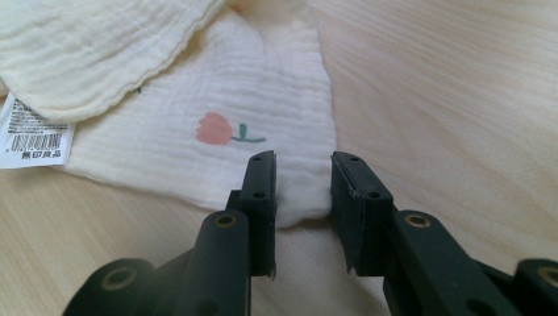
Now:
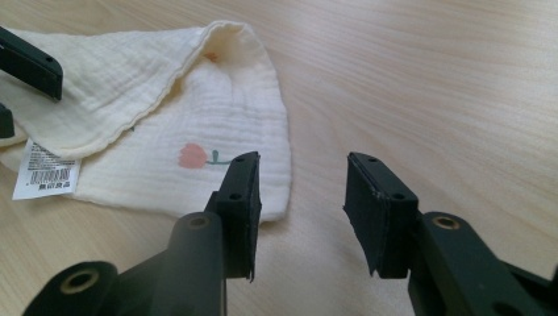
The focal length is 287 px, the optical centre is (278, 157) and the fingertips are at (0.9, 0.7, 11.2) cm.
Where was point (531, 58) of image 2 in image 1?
out of view
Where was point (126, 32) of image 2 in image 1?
out of view
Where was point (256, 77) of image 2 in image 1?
[292, 37]
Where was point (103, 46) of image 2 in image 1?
out of view
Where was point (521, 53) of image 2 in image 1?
out of view
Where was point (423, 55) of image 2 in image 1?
[495, 24]
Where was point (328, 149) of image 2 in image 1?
[381, 132]
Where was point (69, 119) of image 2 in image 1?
[60, 72]
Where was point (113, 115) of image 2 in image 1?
[116, 71]
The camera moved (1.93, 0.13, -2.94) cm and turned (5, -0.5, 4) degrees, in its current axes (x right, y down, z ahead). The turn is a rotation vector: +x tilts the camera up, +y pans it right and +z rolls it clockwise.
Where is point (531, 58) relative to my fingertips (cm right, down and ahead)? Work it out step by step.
Match in image 1: out of view, so can't triangulate
Estimated depth ~ 17.5 cm
Right of the camera = (x - centre x) * depth / focal length = (531 - 278) * 17.5 / 287 = 15.4 cm
Down from the camera = (y - centre y) * depth / focal length = (58 - 157) * 17.5 / 287 = -6.0 cm
From the fingertips = (right, down, depth) - fingertips = (15.4, -6.0, 17.5) - (0.9, 0.7, 11.2) = (14.5, -6.7, 6.3) cm
Would the fingertips close on that exact spot? no
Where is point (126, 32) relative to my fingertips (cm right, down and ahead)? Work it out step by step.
Match in image 1: out of view, so can't triangulate
Estimated depth ~ 22.6 cm
Right of the camera ~ -12.1 cm
Down from the camera ~ -10.0 cm
From the fingertips = (right, down, depth) - fingertips = (-12.1, -10.0, 22.6) - (0.9, 0.7, 11.2) = (-13.0, -10.7, 11.4) cm
Would the fingertips close on that exact spot? no
